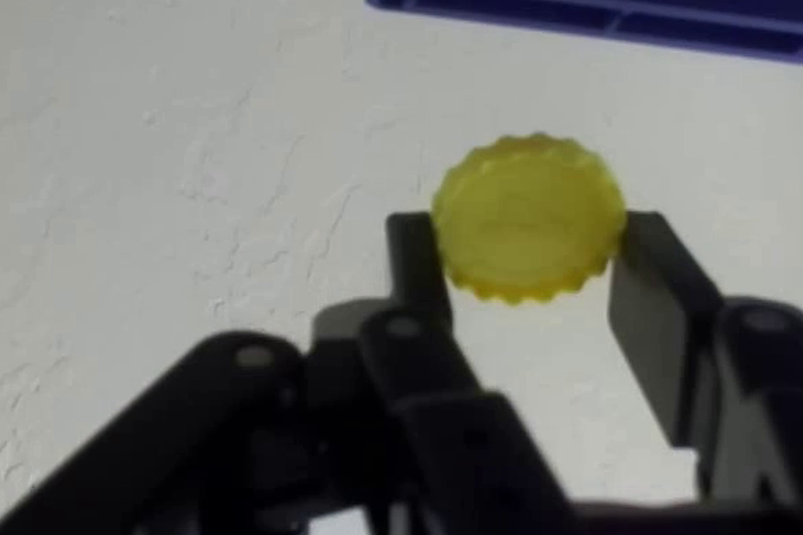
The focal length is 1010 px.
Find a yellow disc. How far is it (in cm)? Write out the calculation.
Location: (528, 202)
Edges: (502, 139), (554, 295)
Apparent size = √((554 − 502)² + (295 − 139)²) = 164 px
Actual size ≈ 2.8 cm
Depth = focal length × actual size ÷ apparent size = 1010 × 2.8 ÷ 164 = 17.2 cm
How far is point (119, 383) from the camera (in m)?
0.281
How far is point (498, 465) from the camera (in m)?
0.093
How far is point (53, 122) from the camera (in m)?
0.277
